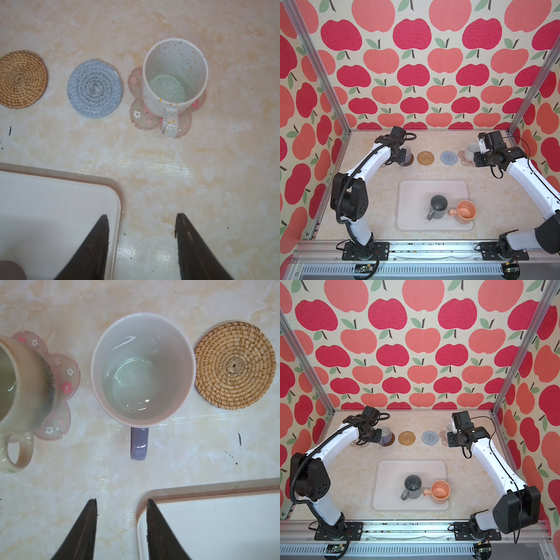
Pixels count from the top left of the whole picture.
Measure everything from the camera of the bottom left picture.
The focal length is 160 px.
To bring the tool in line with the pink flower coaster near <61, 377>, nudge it left.
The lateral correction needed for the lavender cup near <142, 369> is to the right.
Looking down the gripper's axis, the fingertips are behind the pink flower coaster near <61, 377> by 168 mm.
